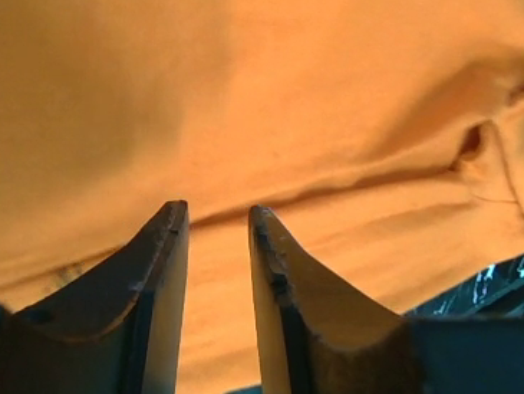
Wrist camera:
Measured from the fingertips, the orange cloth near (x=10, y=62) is 0.064 metres away.
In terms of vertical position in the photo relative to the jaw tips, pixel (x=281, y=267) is further down.
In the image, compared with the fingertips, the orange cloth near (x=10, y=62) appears higher.
